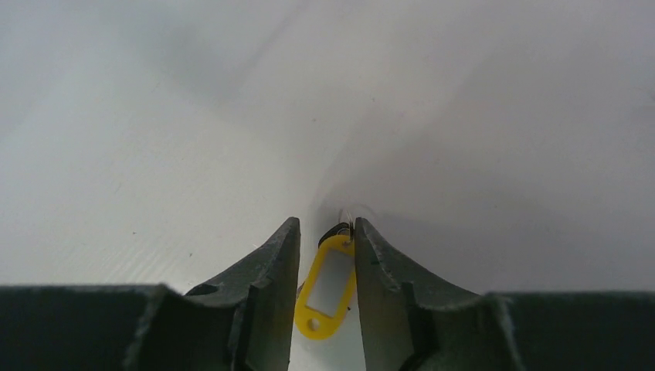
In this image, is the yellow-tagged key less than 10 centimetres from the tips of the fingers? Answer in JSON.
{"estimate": true}

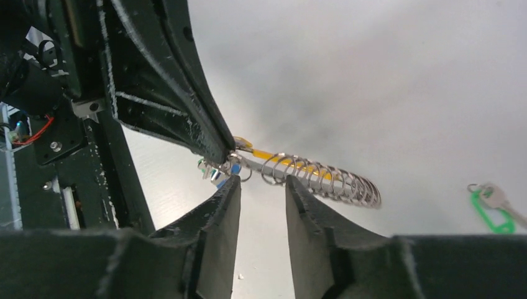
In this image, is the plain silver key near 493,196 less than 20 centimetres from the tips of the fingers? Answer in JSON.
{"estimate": false}

